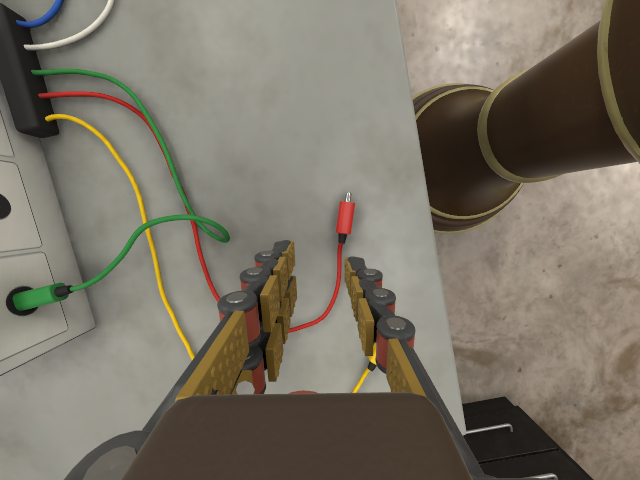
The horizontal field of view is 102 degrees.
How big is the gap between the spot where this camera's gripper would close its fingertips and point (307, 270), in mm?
83

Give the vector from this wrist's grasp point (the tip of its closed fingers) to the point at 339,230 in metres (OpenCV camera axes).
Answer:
(0.017, -0.035, 0.064)

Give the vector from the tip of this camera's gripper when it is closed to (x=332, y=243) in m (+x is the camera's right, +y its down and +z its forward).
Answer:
(0.012, -0.023, 0.079)

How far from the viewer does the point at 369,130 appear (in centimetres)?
23.5

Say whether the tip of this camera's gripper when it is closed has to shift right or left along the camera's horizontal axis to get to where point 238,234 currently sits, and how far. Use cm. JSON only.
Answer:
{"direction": "left", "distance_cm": 7.6}

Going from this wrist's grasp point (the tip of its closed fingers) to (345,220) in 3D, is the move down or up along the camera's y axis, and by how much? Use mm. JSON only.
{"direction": "up", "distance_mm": 44}

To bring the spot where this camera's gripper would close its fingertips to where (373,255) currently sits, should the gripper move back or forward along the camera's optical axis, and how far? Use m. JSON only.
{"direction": "forward", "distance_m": 0.080}

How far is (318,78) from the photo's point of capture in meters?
0.231

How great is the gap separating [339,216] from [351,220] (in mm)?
11

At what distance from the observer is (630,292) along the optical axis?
1144 millimetres

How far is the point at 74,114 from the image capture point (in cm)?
23.6

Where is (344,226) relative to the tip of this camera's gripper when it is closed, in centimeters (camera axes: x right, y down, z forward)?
(2.2, -3.9, 6.4)

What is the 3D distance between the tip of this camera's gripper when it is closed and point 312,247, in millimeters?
82

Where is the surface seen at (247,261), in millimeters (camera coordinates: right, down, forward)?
(-68, 20, 248)

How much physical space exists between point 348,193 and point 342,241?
0.043 meters

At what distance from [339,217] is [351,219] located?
11 mm

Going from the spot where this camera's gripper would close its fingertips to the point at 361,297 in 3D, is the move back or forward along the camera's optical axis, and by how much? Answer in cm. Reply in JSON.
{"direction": "back", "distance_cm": 3.2}

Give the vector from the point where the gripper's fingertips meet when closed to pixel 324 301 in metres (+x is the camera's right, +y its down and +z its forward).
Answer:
(0.004, 0.032, 0.085)

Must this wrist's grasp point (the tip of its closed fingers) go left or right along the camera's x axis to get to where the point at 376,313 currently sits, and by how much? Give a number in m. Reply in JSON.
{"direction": "right", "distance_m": 0.025}

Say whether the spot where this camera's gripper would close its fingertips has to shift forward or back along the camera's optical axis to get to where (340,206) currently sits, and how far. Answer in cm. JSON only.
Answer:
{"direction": "forward", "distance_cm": 6.3}
